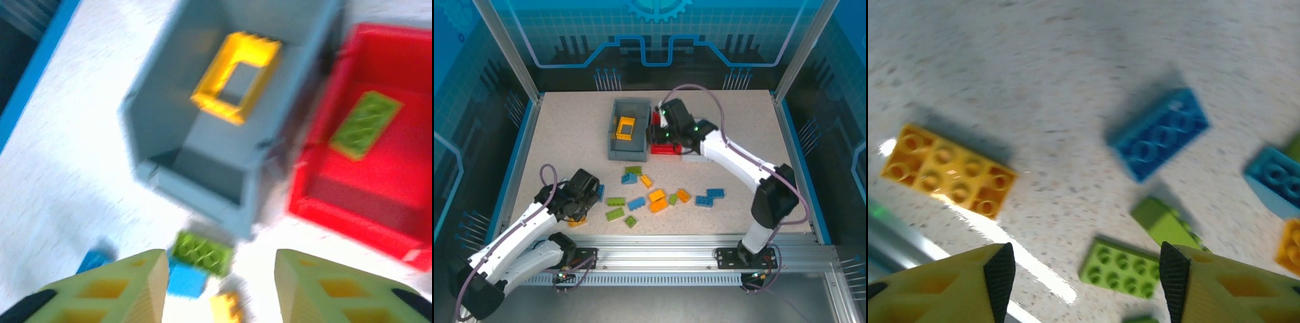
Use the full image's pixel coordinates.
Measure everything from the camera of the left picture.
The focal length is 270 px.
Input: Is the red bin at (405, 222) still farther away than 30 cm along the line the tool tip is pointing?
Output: No.
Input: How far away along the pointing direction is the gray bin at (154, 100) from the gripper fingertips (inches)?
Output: 8.1
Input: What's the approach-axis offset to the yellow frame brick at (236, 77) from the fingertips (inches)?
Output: 11.6
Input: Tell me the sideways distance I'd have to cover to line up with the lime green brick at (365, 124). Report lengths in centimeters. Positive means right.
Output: 14.4
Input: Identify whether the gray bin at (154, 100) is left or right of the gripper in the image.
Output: left
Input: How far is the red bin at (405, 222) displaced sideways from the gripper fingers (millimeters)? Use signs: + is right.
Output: 173
